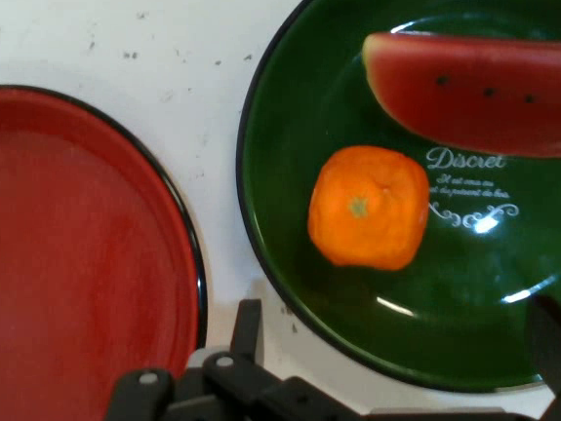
Prompt: Estimate how far from the lens the green plate located at (293, 95) is. Measure in centimetres. A rough figure will do.
Response: ~32 cm

Prompt: From this vantage point, how far off is the point at (104, 4) (centimetres)? A rough figure will do.
Response: ~36 cm

Prompt: Report the point-to-point distance between the point at (145, 287) and the green plate located at (293, 95). Measure in centimetres. A rough figure will do.
Response: ~14 cm

Prompt: From where this photo was taken, how far away is the point at (145, 287) (centimetres)? A rough figure will do.
Response: ~34 cm

Prompt: How far off is the point at (283, 185) from whoever took this picture (centimetres)? A rough figure will do.
Response: ~32 cm

Prompt: Can you tell how far the point at (509, 385) is from the camera (centimetres)? A rough figure will do.
Response: ~27 cm

